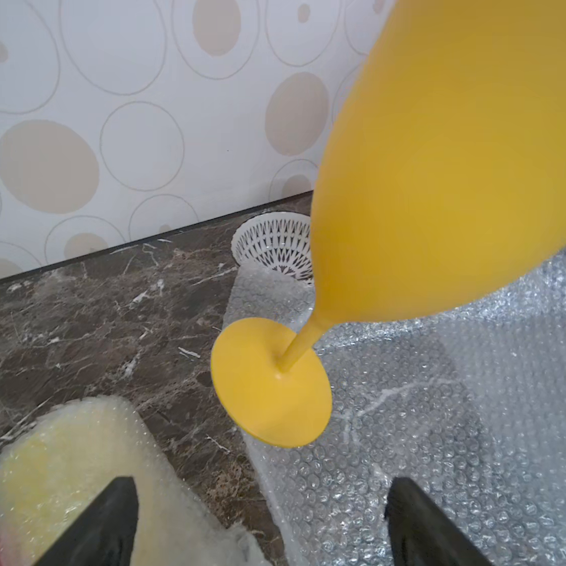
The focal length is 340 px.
Lining my fingers up with the bubble wrap sheet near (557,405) takes a sideways move of 26.2 cm to the right.
Lining my fingers up with the bubble wrap tube near (196,563) takes a sideways move of 3.5 cm to the left.
To face the bubble wrap tube near (196,563) head-on, the arm should shift in its camera frame down.
